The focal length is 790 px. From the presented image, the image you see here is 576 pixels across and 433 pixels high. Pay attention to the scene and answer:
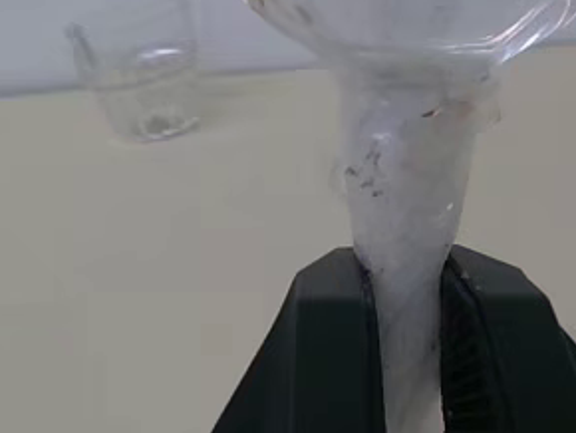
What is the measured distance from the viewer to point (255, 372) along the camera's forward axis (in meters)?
0.071

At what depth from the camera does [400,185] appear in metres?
0.085

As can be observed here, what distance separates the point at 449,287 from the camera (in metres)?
0.081

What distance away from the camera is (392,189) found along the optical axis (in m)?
0.086

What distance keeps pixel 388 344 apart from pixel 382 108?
2.8cm

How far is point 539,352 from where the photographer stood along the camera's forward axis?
7.0cm

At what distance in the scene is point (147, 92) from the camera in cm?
51.7

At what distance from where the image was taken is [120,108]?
589 millimetres

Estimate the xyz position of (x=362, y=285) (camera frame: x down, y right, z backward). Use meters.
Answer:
(0.007, 0.008, -0.080)

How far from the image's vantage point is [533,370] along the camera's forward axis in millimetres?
68

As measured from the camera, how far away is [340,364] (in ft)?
0.226

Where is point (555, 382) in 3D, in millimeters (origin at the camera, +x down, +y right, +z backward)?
(14, 23, -67)

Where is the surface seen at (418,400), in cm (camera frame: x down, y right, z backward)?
(2.1, 1.5, -9.1)
